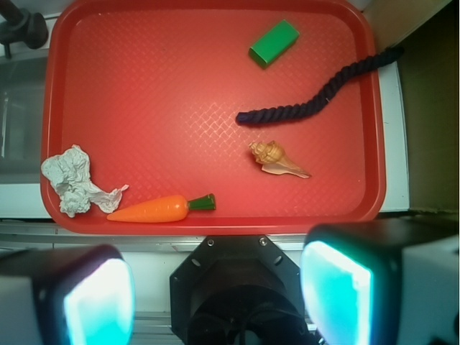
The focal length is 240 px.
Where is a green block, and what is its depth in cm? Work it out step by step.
Location: (274, 43)
Endpoints: (254, 61), (293, 26)
Span in pixels = sqrt((293 - 254)^2 + (61 - 26)^2) = 52 px
Actual span ≈ 6.6 cm
Distance = focal length * actual span / span in pixels = 240 * 6.6 / 52 = 30.5 cm
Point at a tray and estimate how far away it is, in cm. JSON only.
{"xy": [61, 144], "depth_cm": 28.0}
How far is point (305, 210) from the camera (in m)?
0.287
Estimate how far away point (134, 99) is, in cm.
28.6
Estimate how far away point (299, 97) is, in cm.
29.1
